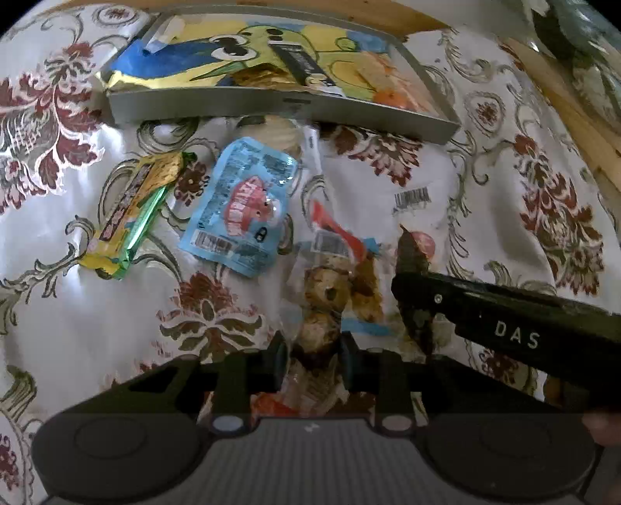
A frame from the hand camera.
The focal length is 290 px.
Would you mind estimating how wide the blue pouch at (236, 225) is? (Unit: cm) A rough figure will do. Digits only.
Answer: 6
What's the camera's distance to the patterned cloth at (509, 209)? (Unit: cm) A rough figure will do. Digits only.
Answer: 24
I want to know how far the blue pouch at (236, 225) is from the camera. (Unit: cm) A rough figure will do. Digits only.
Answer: 19
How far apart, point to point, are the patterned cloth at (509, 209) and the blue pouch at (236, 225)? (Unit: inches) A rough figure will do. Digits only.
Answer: 10
